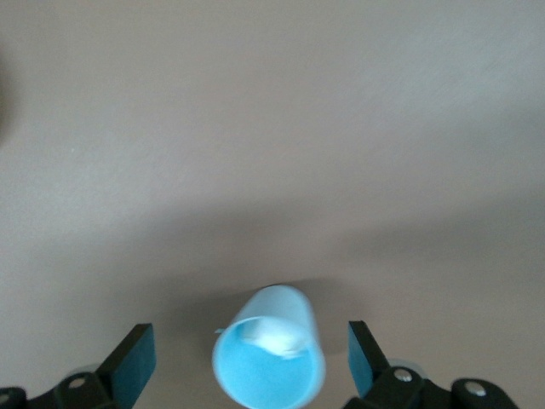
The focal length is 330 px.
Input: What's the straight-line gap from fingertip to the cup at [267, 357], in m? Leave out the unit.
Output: 0.120
